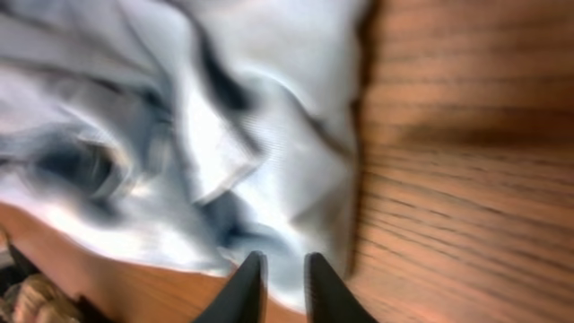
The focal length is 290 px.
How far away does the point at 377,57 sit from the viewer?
0.108 m

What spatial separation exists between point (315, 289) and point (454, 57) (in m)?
0.084

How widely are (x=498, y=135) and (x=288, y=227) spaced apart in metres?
0.081

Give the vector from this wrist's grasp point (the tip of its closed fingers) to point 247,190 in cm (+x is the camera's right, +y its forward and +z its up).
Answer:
(-1.5, 2.5, 2.2)

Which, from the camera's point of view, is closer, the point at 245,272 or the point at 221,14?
the point at 245,272

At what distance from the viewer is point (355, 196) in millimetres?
132

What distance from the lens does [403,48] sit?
10.2 centimetres

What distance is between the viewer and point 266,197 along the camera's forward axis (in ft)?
0.381

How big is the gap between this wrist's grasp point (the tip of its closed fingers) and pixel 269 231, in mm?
36

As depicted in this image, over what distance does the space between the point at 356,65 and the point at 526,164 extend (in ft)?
0.212

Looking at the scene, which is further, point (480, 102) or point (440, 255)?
point (440, 255)

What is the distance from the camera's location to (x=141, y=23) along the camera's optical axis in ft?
0.394

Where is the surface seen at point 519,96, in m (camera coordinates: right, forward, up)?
(0.073, 0.089, 0.020)

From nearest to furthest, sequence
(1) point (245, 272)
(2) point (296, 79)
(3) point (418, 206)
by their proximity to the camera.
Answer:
(1) point (245, 272) → (2) point (296, 79) → (3) point (418, 206)

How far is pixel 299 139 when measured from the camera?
0.340ft

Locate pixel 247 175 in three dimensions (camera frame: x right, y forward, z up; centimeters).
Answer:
(-1.4, 11.3, -0.6)

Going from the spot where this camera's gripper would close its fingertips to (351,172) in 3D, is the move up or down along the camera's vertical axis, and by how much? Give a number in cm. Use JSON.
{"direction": "up", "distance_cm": 3.0}

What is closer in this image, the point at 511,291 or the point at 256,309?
the point at 256,309

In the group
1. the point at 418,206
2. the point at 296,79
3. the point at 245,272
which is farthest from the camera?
the point at 418,206

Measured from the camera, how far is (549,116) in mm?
87

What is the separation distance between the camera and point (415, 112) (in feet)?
0.351

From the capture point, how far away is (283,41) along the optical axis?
0.096 metres

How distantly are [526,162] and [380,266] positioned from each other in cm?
7.6

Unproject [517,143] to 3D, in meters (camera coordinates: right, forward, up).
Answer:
(0.076, 0.093, 0.006)

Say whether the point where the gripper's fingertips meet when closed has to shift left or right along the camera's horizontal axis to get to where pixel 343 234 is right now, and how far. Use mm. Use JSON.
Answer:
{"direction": "right", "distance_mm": 27}

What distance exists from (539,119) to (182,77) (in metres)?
0.121
